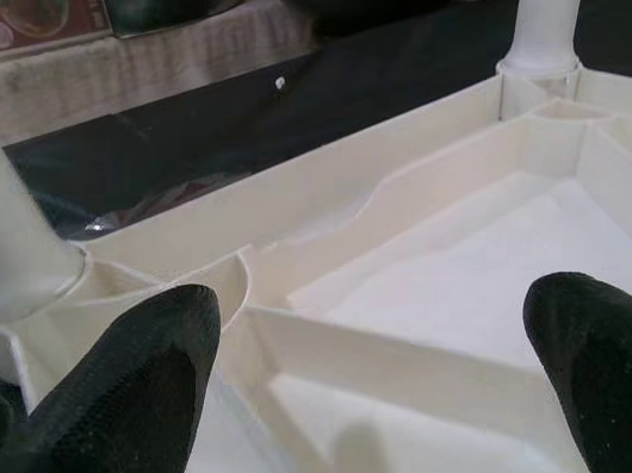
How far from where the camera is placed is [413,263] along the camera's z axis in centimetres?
21.0

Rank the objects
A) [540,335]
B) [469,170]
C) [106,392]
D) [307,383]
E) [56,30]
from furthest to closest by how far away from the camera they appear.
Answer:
1. [56,30]
2. [469,170]
3. [307,383]
4. [540,335]
5. [106,392]

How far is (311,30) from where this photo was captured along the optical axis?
808 mm

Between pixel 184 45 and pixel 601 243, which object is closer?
pixel 601 243

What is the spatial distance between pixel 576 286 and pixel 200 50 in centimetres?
77.6

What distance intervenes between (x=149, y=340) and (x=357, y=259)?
0.151 m

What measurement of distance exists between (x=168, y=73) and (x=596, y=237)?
2.294ft

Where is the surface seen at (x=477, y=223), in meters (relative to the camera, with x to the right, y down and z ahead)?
(0.078, -0.006, 0.228)

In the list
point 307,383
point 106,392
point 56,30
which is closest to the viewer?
point 106,392

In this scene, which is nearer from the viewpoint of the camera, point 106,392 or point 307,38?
point 106,392

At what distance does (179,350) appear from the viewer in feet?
0.261

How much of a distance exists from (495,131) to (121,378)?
8.94 inches

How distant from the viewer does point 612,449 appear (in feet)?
0.231

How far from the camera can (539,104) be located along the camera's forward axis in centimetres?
27.1

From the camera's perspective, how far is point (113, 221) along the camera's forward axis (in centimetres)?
29.2

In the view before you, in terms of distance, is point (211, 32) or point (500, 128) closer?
point (500, 128)

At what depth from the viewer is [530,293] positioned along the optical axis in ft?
0.319

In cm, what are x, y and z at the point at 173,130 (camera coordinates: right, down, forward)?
(-11.4, -8.6, 39.8)

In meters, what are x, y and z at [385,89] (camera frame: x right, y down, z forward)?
(0.058, -0.120, 0.396)

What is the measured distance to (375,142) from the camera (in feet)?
0.854

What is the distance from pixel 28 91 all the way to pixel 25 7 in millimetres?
107

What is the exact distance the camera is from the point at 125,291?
0.190m

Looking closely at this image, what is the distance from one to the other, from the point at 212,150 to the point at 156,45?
46.9 cm
